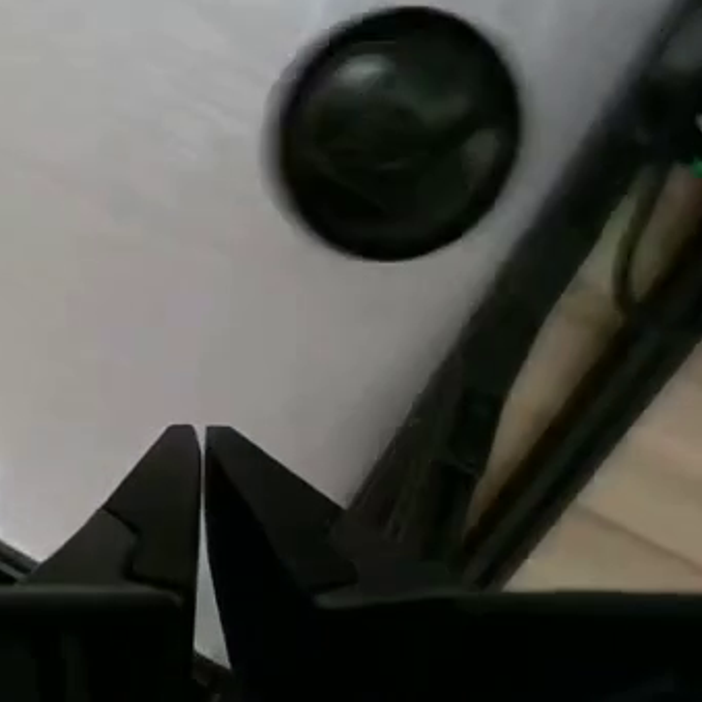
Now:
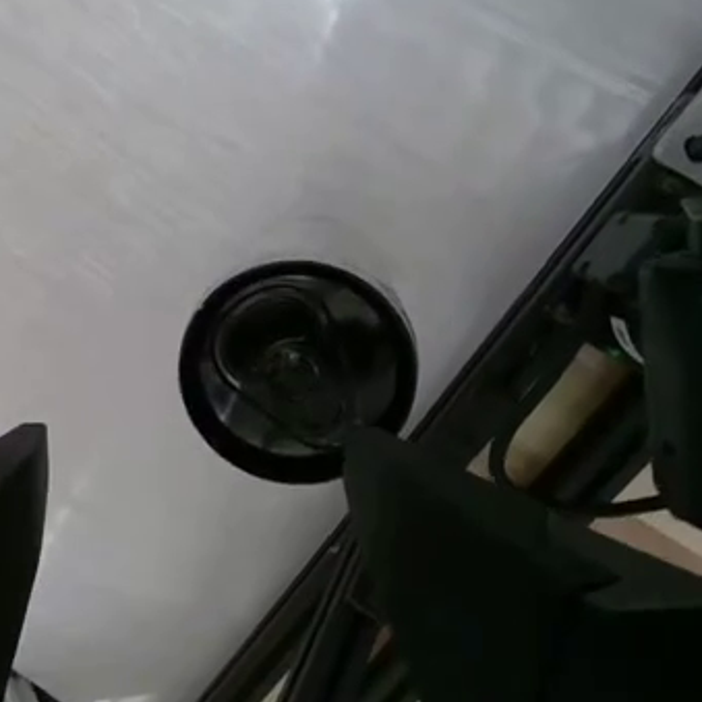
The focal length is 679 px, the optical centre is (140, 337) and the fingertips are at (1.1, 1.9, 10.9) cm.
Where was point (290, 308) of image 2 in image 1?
[379, 83]
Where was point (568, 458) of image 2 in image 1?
[663, 288]
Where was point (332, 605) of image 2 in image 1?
[424, 464]
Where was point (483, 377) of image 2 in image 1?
[566, 212]
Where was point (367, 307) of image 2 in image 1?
[462, 71]
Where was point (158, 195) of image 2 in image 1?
[205, 80]
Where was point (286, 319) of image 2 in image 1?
[373, 101]
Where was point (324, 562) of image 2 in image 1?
[409, 432]
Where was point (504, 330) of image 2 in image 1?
[579, 161]
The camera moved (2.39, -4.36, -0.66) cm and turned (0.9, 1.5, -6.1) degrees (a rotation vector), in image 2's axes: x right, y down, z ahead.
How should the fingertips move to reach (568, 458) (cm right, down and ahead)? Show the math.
Match in image 1: (663, 288)
Lens distortion: small
Corrected for the turn = (663, 288) rotated by (-0.9, -1.5, 6.1) degrees = (637, 353)
Disparity in y = 353 − 458 = -105 px
Pixels from centre = 353 − 337 = 16 px
Depth = (focal length × move down − pixels from centre × move ahead) ÷ disparity = (679 × (-4.36) − 16 × (-0.66)) ÷ (-105) = (-2960.44 − (-10.56)) ÷ (-105) = -2949.88 ÷ (-105) = 28.1 cm
Right of the camera ≈ 17.9 cm
Down from the camera ≈ 5.1 cm
Offset = (right, down, depth) − fingertips = (17.9, 5.1, 28.1) − (1.1, 1.9, 10.9) = (16.8, 3.2, 17.2) cm
If I closed now, would that point be between the fingertips? no
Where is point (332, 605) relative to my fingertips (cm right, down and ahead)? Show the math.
Match in image 1: (424, 464)
Lens distortion: small
Corrected for the turn = (424, 464) rotated by (-0.9, -1.5, 6.1) degrees = (389, 502)
Disparity in y = 502 − 605 = -103 px
Pixels from centre = 502 − 337 = 165 px
Depth = (focal length × move down − pixels from centre × move ahead) ÷ disparity = (679 × (-4.36) − 165 × (-0.66)) ÷ (-103) = (-2960.44 − (-108.9)) ÷ (-103) = -2851.54 ÷ (-103) = 27.7 cm
Right of the camera = (x − centre x) × depth ÷ focal length = (332 − 140) × 27.7 ÷ 679 = 7.8 cm
Down from the camera = (y − centre y) × depth ÷ focal length = (605 − 337) × 27.7 ÷ 679 = 10.9 cm
Offset = (right, down, depth) − fingertips = (7.8, 10.9, 27.7) − (1.1, 1.9, 10.9) = (6.7, 9.0, 16.8) cm
If I closed now, would that point be between the fingertips? no
